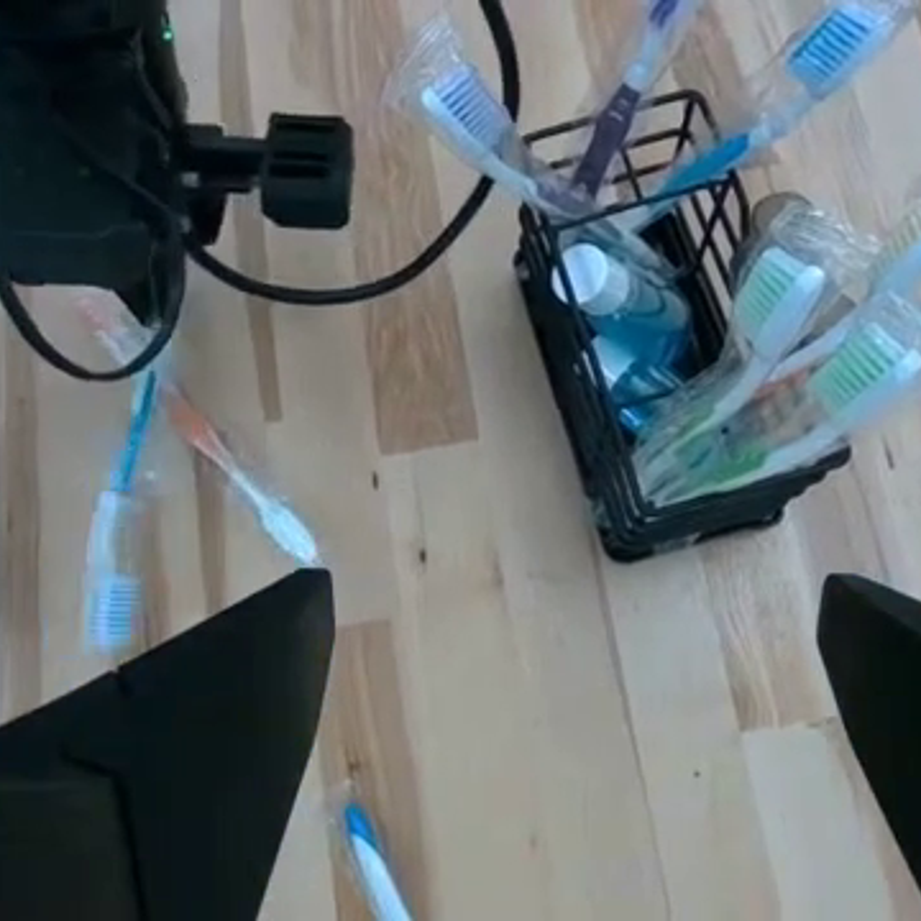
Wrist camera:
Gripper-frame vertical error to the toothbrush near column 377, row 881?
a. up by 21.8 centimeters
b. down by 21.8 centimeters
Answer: b
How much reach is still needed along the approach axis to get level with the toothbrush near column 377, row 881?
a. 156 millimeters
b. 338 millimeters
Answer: a
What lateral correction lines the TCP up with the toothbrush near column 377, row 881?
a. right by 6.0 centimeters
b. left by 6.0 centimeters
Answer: b
